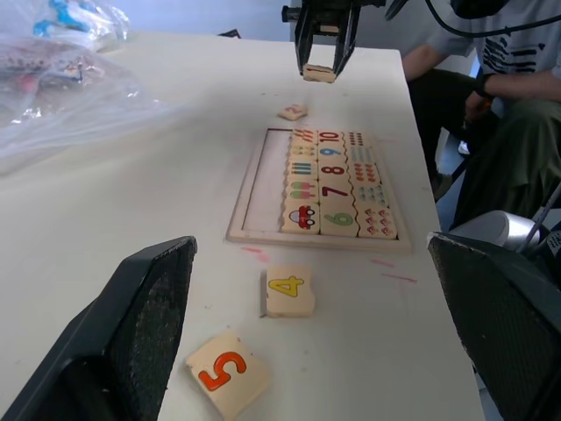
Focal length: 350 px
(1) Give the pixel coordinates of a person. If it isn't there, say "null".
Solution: (491, 79)
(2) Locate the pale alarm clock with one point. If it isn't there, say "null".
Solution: null
